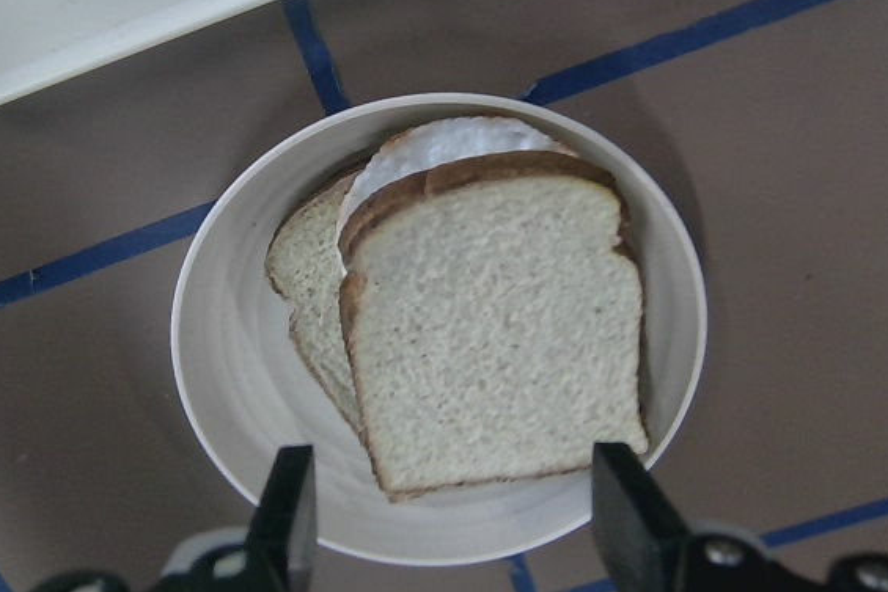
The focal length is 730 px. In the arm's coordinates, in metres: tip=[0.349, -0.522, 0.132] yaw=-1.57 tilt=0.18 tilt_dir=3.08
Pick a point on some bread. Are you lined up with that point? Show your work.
Bread: at (491, 297)
Where the gripper would land: (435, 312)
Error right in the picture ~ 0.018 m
Error up in the picture ~ 0.005 m
Picture right, in the arm's axes = (cos(yaw), sin(yaw)) = (cos(-1.57), sin(-1.57)) = (0.001, -1.000)
Picture up, in the arm's axes = (-sin(yaw), cos(yaw)) = (1.000, 0.001)
Move = error right * picture right + error up * picture up = 0.018 * (0.001, -1.000) + 0.005 * (1.000, 0.001) = (0.005, -0.018) m
Target = tip + move = (0.349, -0.522) + (0.005, -0.018) = (0.354, -0.540) m
Distance to move = sqrt(0.005**2 + (-0.018)**2) = 0.019 m
Lined up (within 0.02 m)? 0.019 < 0.02, so yes
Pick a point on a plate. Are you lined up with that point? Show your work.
Plate: at (253, 399)
Where the gripper would land: (435, 312)
Error right in the picture ~ -0.073 m
Error up in the picture ~ -0.054 m
Picture right, in the arm's axes = (cos(yaw), sin(yaw)) = (cos(-1.57), sin(-1.57)) = (0.001, -1.000)
Picture up, in the arm's axes = (-sin(yaw), cos(yaw)) = (1.000, 0.001)
Move = error right * picture right + error up * picture up = -0.073 * (0.001, -1.000) + (-0.054) * (1.000, 0.001) = (-0.054, 0.073) m
Target = tip + move = (0.349, -0.522) + (-0.054, 0.073) = (0.295, -0.449) m
Distance to move = sqrt((-0.054)**2 + 0.073**2) = 0.091 m
Lined up (within 0.02 m)? 0.091 >= 0.02, so no
